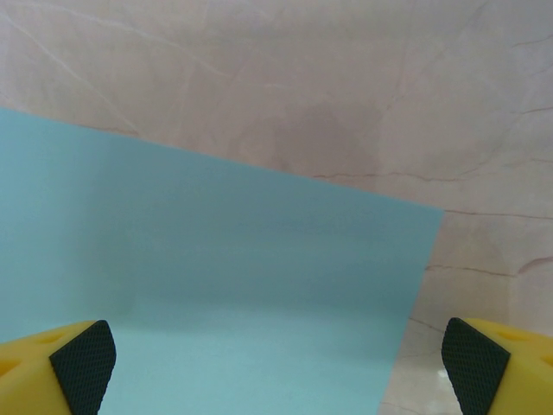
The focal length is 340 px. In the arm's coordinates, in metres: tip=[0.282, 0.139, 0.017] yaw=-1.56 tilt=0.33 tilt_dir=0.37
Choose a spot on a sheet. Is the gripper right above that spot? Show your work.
Sheet: pixel (217, 286)
Where the gripper would land: (281, 320)
Error right in the image ≈ -0.020 m
Error up in the image ≈ 0.010 m
Image right, in the arm's axes = (cos(yaw), sin(yaw)) = (cos(-1.56), sin(-1.56)) = (0.011, -1.000)
Image up, in the arm's axes = (-sin(yaw), cos(yaw)) = (1.000, 0.011)
Move = error right × image right + error up × image up = -0.020 × (0.011, -1.000) + 0.010 × (1.000, 0.011) = (0.010, 0.020) m
New position = tip + move = (0.282, 0.139) + (0.010, 0.020) = (0.292, 0.159) m
Distance to move = √(0.010² + 0.020²) = 0.022 m
Lined up (within 0.02 m)? 0.022 ≥ 0.02, so no
